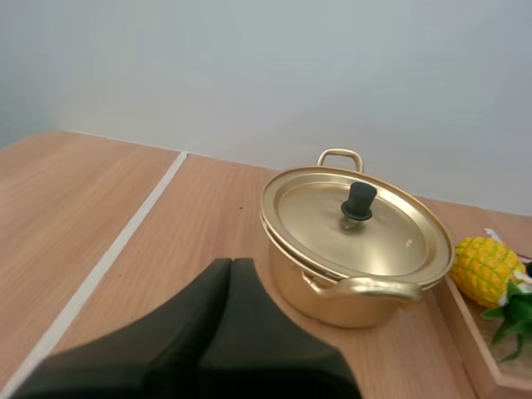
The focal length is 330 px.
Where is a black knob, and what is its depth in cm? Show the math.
Pixel: (359, 202)
Edge pixels: (353, 218), (365, 183)
Size in the image = sqrt((365 - 353)**2 + (218 - 183)**2) = 37 px
True size ~ 3.2 cm
Distance from the camera = focal length * true size / size in the image = 330 * 3.2 / 37 = 28.5 cm
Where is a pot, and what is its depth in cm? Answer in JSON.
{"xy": [349, 249], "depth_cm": 24.7}
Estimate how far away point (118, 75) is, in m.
0.44
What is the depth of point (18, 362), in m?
0.21
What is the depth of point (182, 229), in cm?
34.6
